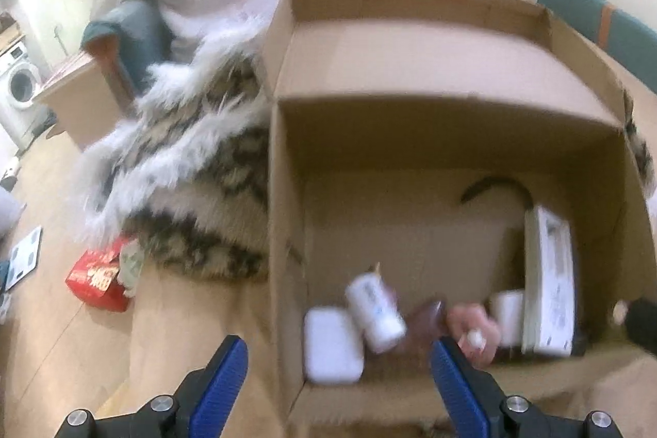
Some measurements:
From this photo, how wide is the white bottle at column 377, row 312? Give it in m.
~0.03 m.

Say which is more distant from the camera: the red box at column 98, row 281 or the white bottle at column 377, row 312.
The red box.

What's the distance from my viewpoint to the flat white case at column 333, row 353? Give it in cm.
~21 cm.

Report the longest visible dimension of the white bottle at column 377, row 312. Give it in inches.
~2 in.

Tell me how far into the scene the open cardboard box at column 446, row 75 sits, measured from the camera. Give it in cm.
~19 cm.

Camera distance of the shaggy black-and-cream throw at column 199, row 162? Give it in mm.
~228 mm.

